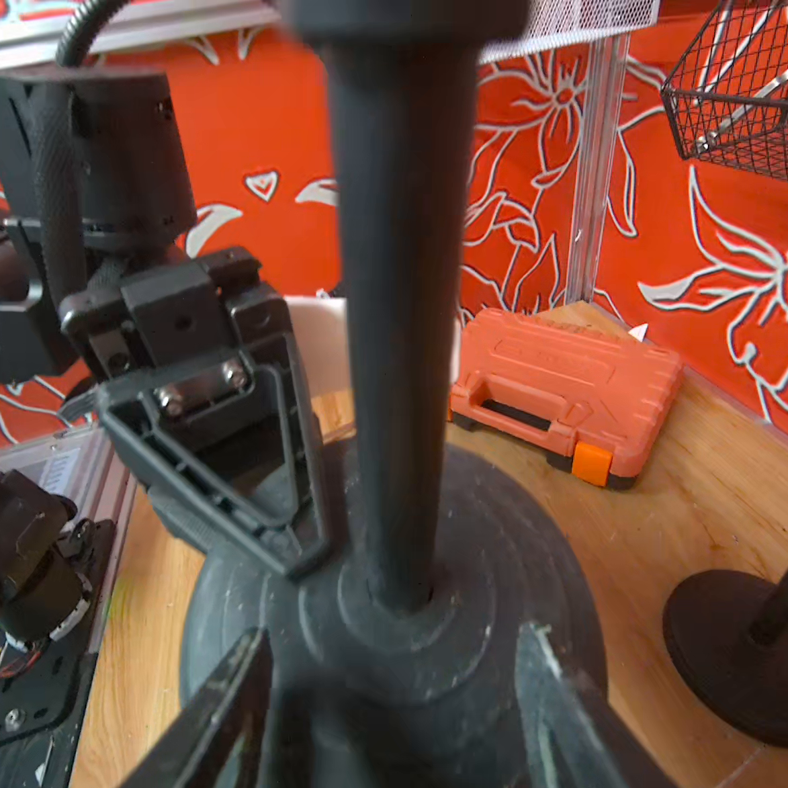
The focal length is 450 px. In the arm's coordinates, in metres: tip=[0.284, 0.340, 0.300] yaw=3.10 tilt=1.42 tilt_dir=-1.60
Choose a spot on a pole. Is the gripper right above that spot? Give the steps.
Pole: at (393, 315)
Going straight down, the gripper lands at: (399, 650)
Error right in the picture ≈ 0.006 m
Error up in the picture ≈ 0.001 m
Picture right, in the arm's axes = (cos(yaw), sin(yaw)) = (cos(3.10), sin(3.10)) = (-0.999, 0.042)
Picture up, in the arm's axes = (-sin(yaw), cos(yaw)) = (-0.042, -0.999)
Move = error right × picture right + error up × picture up = 0.006 × (-0.999, 0.042) + 0.001 × (-0.042, -0.999) = (-0.006, -0.001) m
Target = tip + move = (0.284, 0.340) + (-0.006, -0.001) = (0.278, 0.339) m
Distance to move = √((-0.006)² + (-0.001)²) = 0.006 m
Lined up (within 0.02 m)? 0.006 < 0.02, so yes
